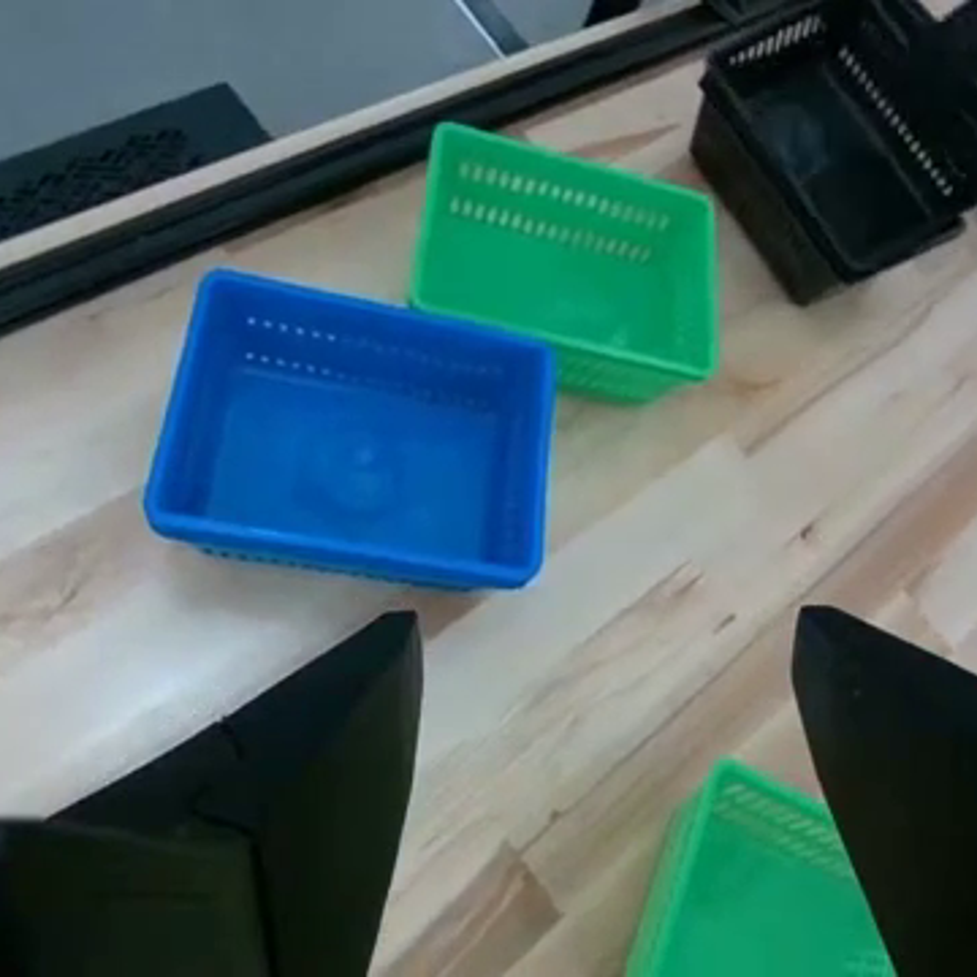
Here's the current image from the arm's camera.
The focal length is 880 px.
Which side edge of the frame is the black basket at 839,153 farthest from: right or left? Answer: left
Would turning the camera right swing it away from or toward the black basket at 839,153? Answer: toward
